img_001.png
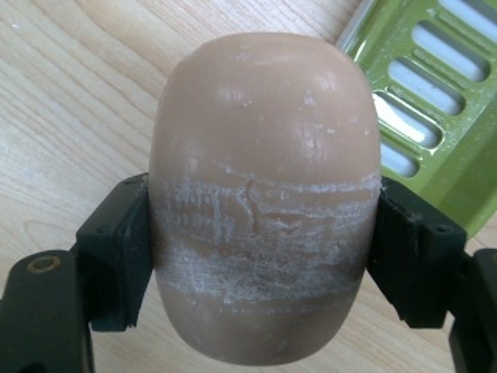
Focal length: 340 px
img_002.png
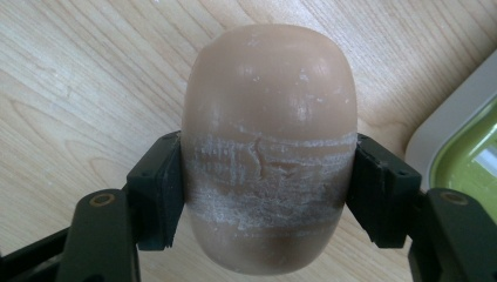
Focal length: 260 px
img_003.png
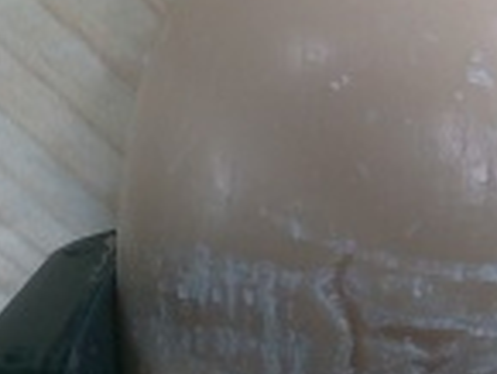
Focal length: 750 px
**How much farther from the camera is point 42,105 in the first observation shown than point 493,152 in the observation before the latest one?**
0.058 m

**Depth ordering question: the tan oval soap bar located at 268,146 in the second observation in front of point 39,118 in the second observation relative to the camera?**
yes

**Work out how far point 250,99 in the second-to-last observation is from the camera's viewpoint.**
0.064 m

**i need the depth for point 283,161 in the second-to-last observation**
0.068 m

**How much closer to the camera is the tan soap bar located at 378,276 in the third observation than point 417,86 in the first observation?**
0.100 m

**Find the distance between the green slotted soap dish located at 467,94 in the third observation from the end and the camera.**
0.160 m

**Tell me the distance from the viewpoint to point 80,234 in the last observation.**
0.100 m

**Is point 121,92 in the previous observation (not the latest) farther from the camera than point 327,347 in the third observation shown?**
yes

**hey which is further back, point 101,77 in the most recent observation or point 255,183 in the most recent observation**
point 101,77 in the most recent observation

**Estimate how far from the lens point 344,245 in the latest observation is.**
0.058 m

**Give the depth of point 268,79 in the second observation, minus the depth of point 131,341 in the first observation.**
-0.140 m

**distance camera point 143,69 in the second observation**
0.120 m

